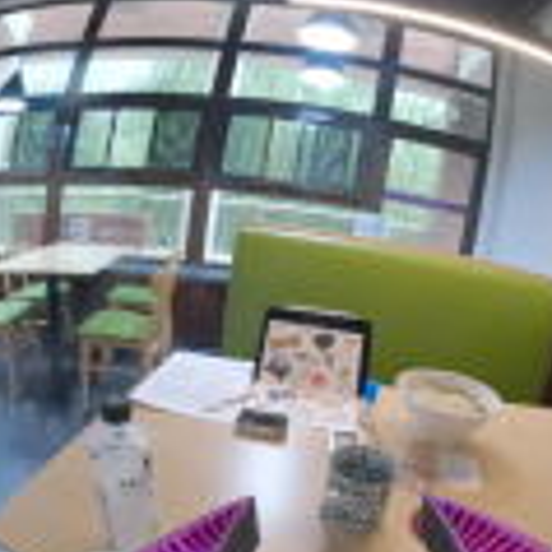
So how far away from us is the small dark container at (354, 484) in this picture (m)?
0.41

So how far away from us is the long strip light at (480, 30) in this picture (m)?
1.03

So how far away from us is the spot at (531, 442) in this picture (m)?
0.66

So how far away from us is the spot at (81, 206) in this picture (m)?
3.23

